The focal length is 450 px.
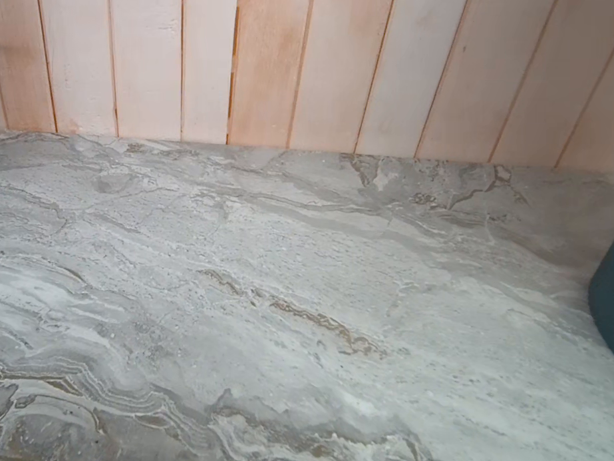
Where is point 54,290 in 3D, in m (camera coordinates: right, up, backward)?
(-0.160, -0.036, -0.255)

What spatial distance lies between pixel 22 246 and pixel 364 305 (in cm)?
23.6

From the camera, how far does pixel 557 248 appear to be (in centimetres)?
39.6

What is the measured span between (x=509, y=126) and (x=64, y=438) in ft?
1.61

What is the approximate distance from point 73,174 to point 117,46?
0.13 meters

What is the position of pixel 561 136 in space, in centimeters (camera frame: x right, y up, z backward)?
(24.6, 8.9, -53.6)

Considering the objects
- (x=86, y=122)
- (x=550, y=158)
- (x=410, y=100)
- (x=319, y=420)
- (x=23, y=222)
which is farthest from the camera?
(x=550, y=158)

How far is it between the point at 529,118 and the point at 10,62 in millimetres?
526

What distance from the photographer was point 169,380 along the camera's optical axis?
22.7cm

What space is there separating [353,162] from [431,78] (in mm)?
110

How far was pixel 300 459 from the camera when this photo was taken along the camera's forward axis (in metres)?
0.21

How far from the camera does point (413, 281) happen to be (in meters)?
0.33

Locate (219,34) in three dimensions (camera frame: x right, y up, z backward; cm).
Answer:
(-8.5, 17.4, -42.0)

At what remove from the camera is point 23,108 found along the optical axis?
0.42 meters

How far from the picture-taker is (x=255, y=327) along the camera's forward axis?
10.57 inches

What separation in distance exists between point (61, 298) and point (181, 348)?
0.08 meters

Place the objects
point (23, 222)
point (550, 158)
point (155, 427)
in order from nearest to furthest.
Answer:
point (155, 427) < point (23, 222) < point (550, 158)

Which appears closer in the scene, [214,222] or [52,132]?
[214,222]

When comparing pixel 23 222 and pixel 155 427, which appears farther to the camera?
pixel 23 222

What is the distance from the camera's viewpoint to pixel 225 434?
213mm

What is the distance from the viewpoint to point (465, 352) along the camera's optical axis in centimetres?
29.1

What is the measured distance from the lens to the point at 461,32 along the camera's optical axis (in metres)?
0.46

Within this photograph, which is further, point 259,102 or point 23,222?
point 259,102
